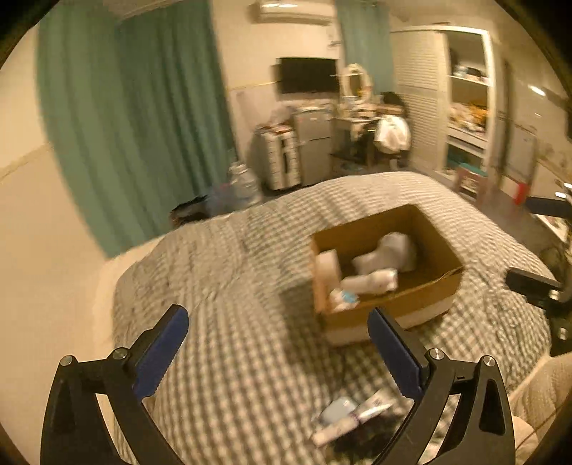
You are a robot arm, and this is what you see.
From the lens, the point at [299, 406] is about 234 mm away.
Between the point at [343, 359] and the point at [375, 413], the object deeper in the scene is the point at [343, 359].
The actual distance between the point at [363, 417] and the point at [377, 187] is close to 697 mm.
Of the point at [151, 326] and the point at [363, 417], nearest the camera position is the point at [363, 417].
